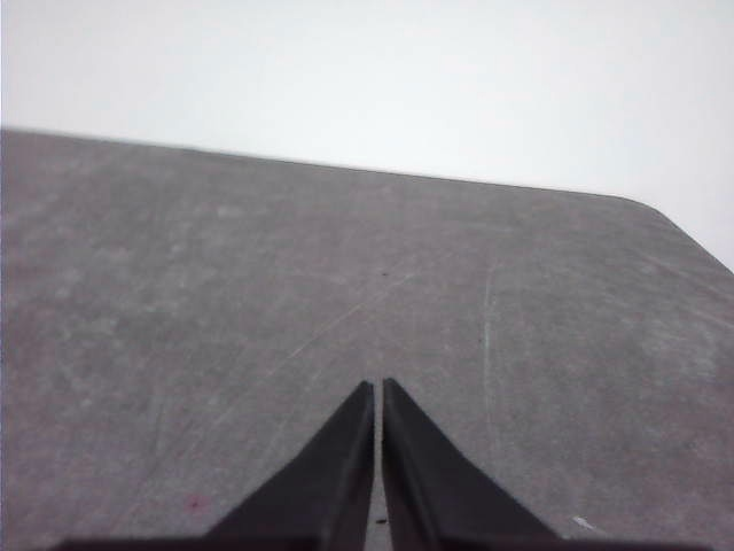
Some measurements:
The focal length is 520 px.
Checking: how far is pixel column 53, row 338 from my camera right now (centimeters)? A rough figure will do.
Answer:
34 centimeters.
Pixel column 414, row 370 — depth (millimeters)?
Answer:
357 millimeters.
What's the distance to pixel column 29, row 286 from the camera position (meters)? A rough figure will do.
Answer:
0.39 meters.
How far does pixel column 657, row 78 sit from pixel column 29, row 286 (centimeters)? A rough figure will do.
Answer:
70 centimeters.
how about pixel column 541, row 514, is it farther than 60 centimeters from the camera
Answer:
Nope.
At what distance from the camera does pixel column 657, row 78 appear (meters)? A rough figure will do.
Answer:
0.64 meters.
